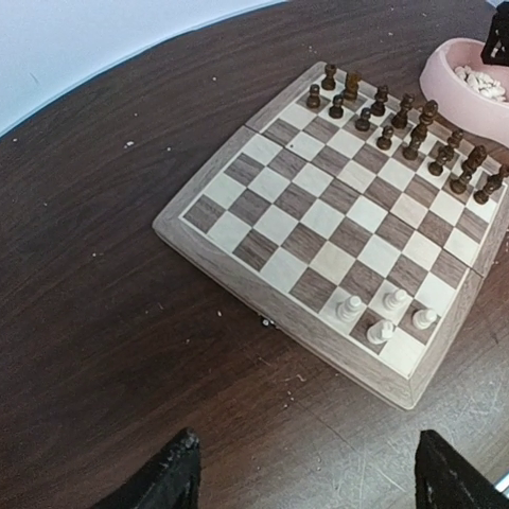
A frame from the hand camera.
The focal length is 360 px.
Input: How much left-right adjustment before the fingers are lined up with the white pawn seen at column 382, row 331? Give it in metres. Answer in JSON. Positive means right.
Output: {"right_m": 0.054}
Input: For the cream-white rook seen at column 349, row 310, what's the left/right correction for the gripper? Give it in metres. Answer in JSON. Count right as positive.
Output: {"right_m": 0.033}
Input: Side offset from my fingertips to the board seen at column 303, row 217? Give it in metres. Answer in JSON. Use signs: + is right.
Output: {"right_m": -0.005}
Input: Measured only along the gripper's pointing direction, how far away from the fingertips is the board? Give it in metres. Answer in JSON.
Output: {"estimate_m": 0.249}
